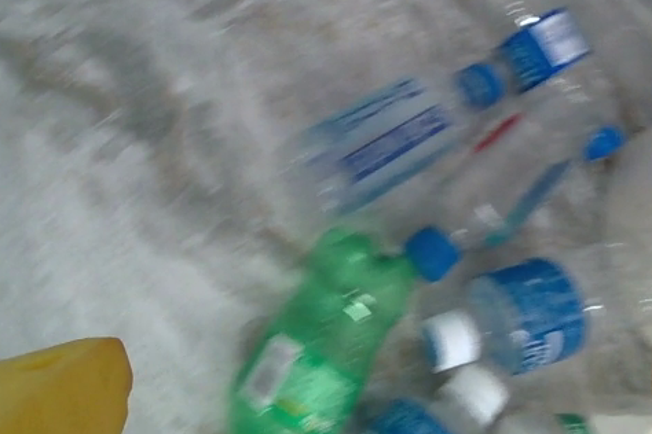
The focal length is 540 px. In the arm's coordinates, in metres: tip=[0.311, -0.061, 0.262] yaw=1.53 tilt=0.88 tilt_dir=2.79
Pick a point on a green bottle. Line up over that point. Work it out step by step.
Green bottle: pixel (303, 356)
Where the gripper would land: (250, 372)
Offset right in the picture: about 0.023 m
Offset up in the picture: about 0.008 m
Picture right, in the arm's axes = (cos(yaw), sin(yaw)) = (cos(1.53), sin(1.53)) = (0.041, 0.999)
Picture up, in the arm's axes = (-sin(yaw), cos(yaw)) = (-0.999, 0.041)
Move = offset right * picture right + offset up * picture up = 0.023 * (0.041, 0.999) + 0.008 * (-0.999, 0.041) = (-0.007, 0.023) m
Goal = tip + move = (0.311, -0.061) + (-0.007, 0.023) = (0.304, -0.038) m
Distance to move = sqrt((-0.007)^2 + 0.023^2) = 0.024 m
Lined up already (within 0.02 m)? 0.024 >= 0.02, so no
